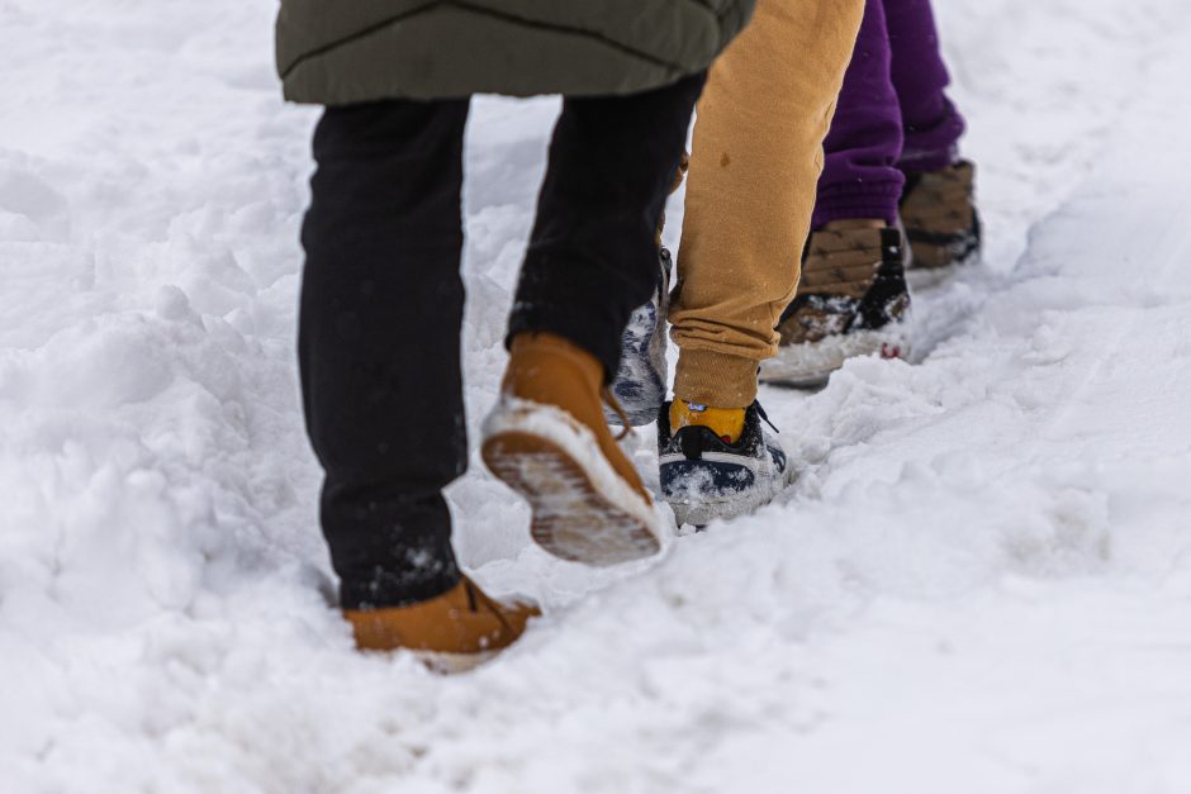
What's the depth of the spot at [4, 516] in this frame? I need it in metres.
1.618 m

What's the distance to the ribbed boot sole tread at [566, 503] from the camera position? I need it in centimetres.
158.3 cm

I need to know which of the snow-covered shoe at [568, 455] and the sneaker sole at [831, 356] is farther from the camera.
the sneaker sole

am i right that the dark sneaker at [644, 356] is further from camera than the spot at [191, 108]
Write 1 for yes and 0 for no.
0

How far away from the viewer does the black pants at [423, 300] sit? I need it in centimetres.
153.4 cm

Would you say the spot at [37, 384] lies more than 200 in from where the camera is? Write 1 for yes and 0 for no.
0

